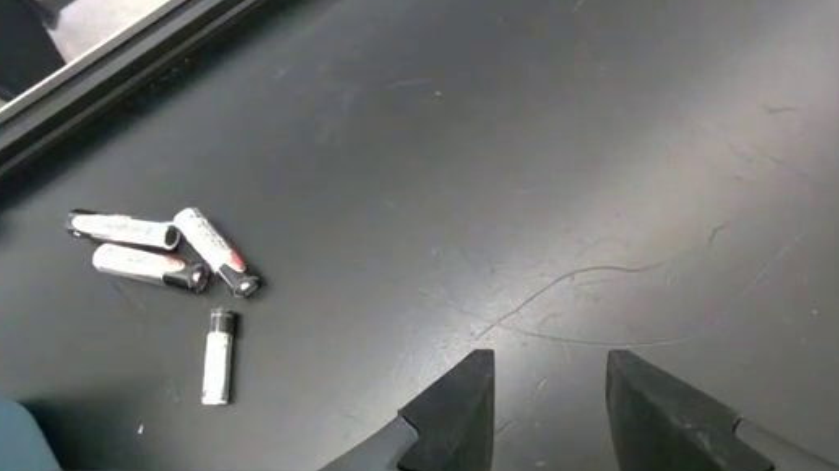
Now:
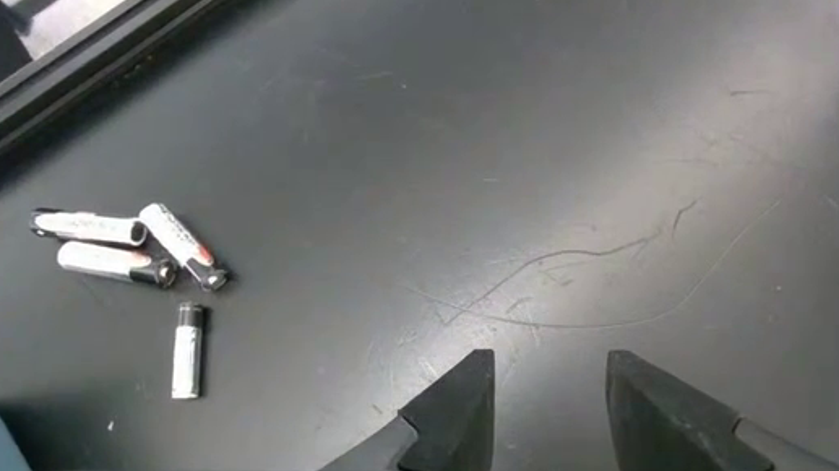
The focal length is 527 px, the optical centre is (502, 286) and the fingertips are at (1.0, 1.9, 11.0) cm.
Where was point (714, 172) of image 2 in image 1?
[751, 192]
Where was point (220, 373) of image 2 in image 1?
[250, 380]
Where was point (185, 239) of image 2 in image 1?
[218, 245]
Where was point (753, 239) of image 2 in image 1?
[790, 261]
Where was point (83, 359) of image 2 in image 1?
[114, 362]
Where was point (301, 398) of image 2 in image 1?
[330, 407]
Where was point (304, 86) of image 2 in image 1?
[337, 91]
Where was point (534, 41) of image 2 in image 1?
[568, 49]
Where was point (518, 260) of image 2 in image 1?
[550, 275]
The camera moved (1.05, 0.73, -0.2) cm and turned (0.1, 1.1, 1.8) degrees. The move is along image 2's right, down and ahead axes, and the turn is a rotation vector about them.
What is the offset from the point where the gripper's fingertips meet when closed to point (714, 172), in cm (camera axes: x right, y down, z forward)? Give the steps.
Match in image 1: (751, 192)
Lens distortion: small
Corrected for the turn = (751, 192) rotated by (-0.1, -1.1, -1.8) degrees = (736, 186)
Disparity in x = 736 - 714 = 22 px
Pixels from centre = 736 - 502 = 234 px
Depth = (focal length × move right - pixels from centre × move ahead) / disparity = (527 × 1.05 - 234 × (-0.2)) / 22 = (553.35 - (-46.8)) / 22 = 600.15 / 22 = 27.3 cm
Right of the camera = (x - centre x) × depth / focal length = (714 - 502) × 27.3 / 527 = 11.0 cm
Down from the camera = (y - centre y) × depth / focal length = (172 - 286) × 27.3 / 527 = -5.9 cm
Offset = (right, down, depth) - fingertips = (11.0, -5.9, 27.3) - (1.0, 1.9, 11.0) = (10.0, -7.8, 16.3) cm
Would the fingertips close on that exact spot? no
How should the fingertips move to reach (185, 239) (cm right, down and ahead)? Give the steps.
Match in image 1: (218, 245)
Lens distortion: small
Corrected for the turn = (218, 245) rotated by (-0.1, -1.1, -1.8) degrees = (204, 255)
Disparity in x = 204 - 185 = 19 px
Pixels from centre = 204 - 502 = -298 px
Depth = (focal length × move right - pixels from centre × move ahead) / disparity = (527 × 1.05 - (-298) × (-0.2)) / 19 = (553.35 - 59.6) / 19 = 493.75 / 19 = 26.0 cm
Right of the camera = (x - centre x) × depth / focal length = (185 - 502) × 26.0 / 527 = -15.6 cm
Down from the camera = (y - centre y) × depth / focal length = (239 - 286) × 26.0 / 527 = -2.3 cm
Offset = (right, down, depth) - fingertips = (-15.6, -2.3, 26.0) - (1.0, 1.9, 11.0) = (-16.6, -4.2, 15.0) cm
Would the fingertips close on that exact spot? no
